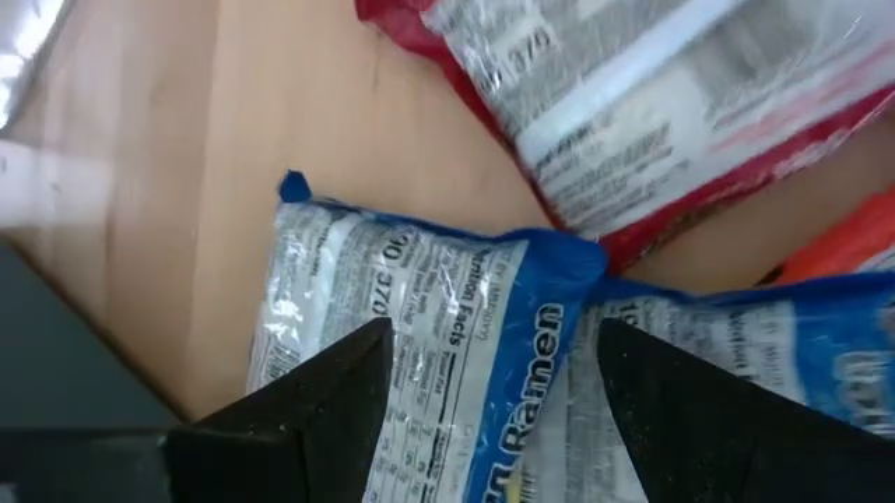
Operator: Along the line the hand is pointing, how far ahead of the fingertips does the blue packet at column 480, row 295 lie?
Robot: 0.4 in
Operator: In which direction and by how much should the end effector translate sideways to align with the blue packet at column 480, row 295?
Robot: left by 0.1 in
